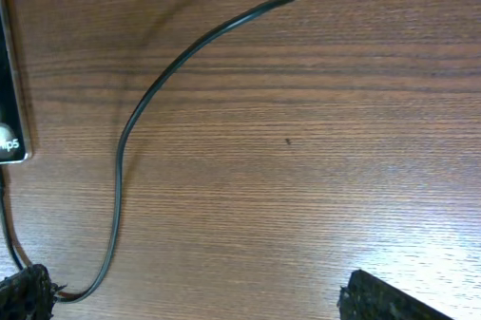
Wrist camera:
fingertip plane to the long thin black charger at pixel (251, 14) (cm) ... 14.2
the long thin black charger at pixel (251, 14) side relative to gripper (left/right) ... right
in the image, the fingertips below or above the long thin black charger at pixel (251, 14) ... below
